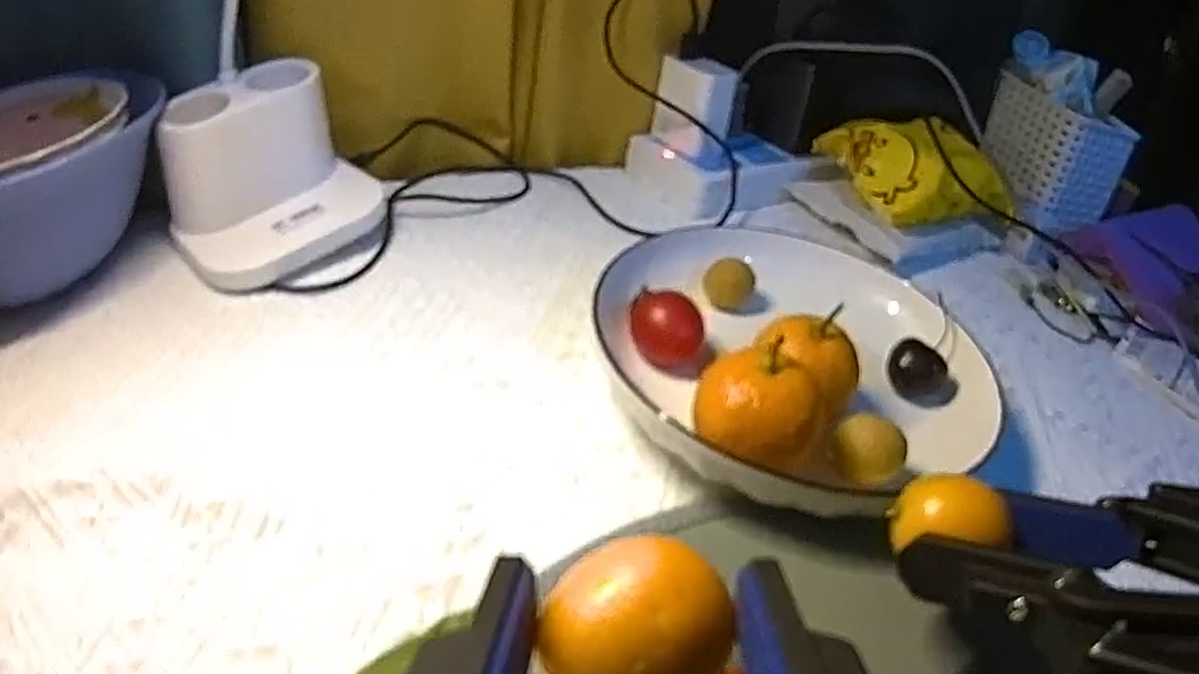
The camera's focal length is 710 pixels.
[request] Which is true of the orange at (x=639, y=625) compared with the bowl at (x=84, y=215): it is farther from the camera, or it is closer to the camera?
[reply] closer
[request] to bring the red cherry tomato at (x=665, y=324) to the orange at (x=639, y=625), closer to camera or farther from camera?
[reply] closer
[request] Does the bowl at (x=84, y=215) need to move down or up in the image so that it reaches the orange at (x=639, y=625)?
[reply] down
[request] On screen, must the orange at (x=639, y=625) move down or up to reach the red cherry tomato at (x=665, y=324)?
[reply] up
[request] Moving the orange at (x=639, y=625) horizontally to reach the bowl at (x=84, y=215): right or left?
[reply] left
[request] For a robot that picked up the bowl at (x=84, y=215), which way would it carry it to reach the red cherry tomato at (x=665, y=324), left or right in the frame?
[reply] right
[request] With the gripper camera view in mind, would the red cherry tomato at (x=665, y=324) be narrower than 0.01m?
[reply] nope
